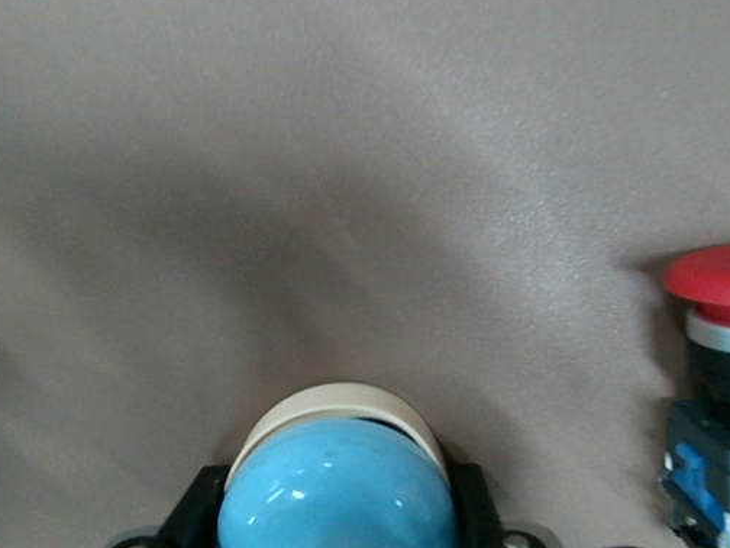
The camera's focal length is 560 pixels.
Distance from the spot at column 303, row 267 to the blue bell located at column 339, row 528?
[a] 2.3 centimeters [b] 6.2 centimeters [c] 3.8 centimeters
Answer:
b
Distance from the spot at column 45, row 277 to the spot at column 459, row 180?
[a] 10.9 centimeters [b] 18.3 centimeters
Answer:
a
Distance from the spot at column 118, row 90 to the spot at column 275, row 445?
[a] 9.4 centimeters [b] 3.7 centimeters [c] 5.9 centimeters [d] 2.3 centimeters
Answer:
a
